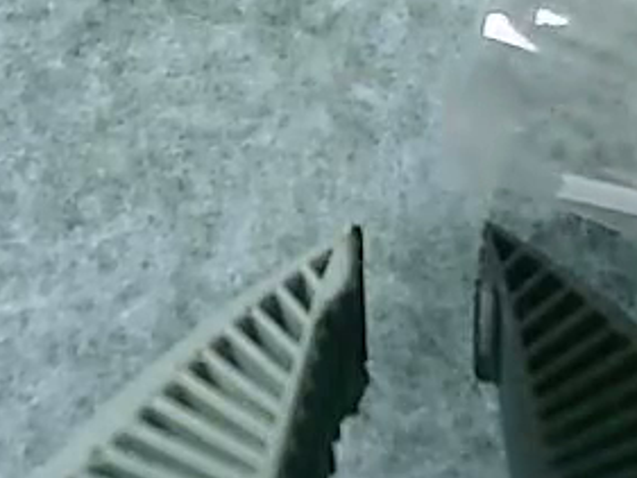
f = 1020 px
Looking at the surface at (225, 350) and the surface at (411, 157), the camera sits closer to the surface at (225, 350).
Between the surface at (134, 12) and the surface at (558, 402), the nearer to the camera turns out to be the surface at (558, 402).
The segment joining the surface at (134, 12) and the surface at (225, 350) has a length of nine centimetres.
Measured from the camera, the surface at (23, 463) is eighteen centimetres away.
